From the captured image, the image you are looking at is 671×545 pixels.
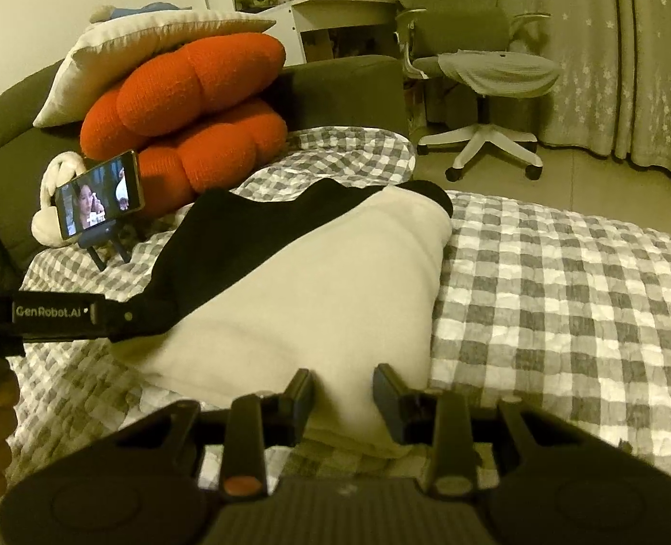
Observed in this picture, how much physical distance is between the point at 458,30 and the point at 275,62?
113.0 centimetres

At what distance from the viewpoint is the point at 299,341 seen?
153mm

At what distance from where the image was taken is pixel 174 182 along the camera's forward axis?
1.488 feet

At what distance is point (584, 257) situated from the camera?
238 millimetres

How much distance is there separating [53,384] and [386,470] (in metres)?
0.303

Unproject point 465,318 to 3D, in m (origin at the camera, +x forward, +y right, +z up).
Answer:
(0.221, 0.085, -0.029)

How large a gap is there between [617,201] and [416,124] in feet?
3.717

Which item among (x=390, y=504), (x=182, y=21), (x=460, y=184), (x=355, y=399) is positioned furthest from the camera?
(x=460, y=184)

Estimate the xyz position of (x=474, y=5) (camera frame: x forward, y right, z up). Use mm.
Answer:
(1132, 576, 1169)

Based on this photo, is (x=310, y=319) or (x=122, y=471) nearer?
(x=122, y=471)

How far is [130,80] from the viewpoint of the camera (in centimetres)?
40.1

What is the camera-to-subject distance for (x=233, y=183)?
0.494m

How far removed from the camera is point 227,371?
160 millimetres

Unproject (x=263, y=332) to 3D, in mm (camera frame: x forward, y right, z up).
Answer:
(163, -34, -28)

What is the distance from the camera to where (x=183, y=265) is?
0.788 ft

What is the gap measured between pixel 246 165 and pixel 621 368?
50.2 cm

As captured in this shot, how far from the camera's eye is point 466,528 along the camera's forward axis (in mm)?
42

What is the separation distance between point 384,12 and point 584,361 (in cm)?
164.6

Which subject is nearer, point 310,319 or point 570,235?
point 310,319

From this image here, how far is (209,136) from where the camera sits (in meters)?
0.478

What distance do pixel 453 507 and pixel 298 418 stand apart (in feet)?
0.195

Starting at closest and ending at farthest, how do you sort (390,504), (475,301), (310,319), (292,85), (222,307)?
(390,504)
(310,319)
(222,307)
(475,301)
(292,85)
